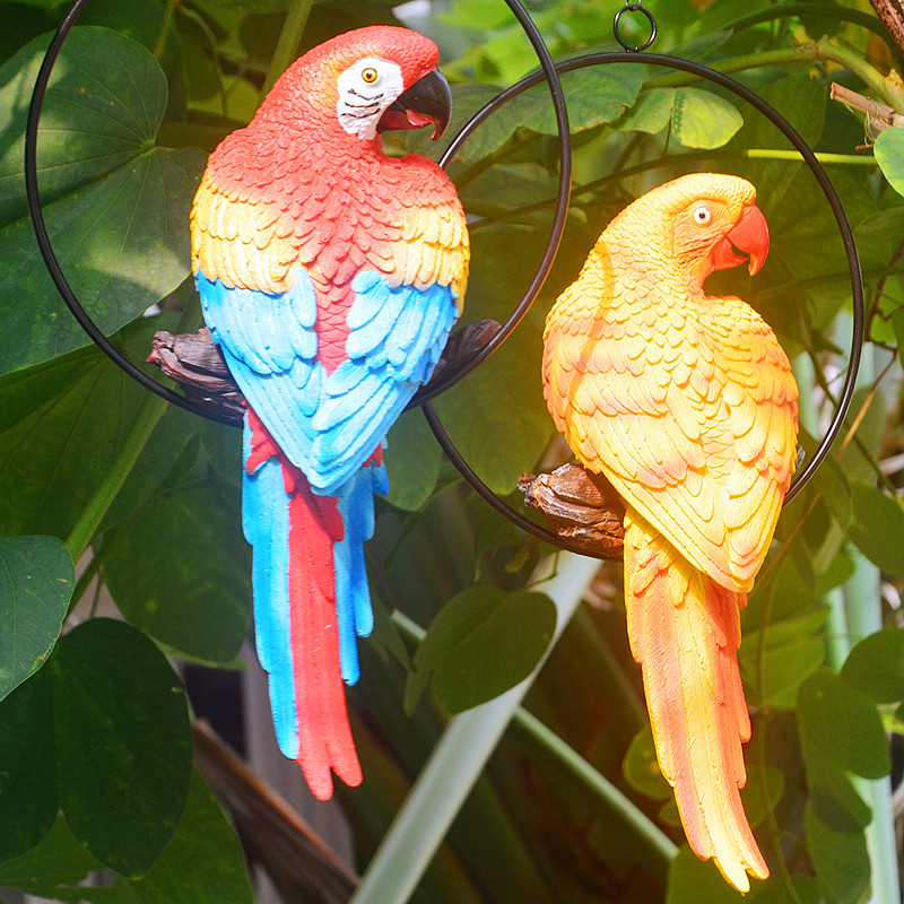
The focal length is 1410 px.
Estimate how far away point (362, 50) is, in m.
0.60
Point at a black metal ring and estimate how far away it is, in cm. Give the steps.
Pixel: (844, 237)
Endpoints: (566, 546), (780, 115)
Size in the image = √((780 - 566)² + (546 - 115)²) = 481 px
True size ≈ 21.1 cm
Distance = focal length × true size / size in the image = 1410 × 21.1 / 481 = 61.9 cm
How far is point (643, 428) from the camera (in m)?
0.60
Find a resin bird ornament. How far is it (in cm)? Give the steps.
Pixel: (327, 342)
Endpoints: (315, 794), (349, 32)
Size in the image = √((349 - 315)² + (794 - 32)²) = 763 px
True size ≈ 31.5 cm
Distance = focal length × true size / size in the image = 1410 × 31.5 / 763 = 58.2 cm
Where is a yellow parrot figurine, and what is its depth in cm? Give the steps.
Pixel: (685, 467)
Endpoints: (662, 190), (741, 891)
Size in the image = √((741 - 662)² + (891 - 190)²) = 705 px
True size ≈ 30.1 cm
Distance = focal length × true size / size in the image = 1410 × 30.1 / 705 = 60.2 cm
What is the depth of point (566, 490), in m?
0.62
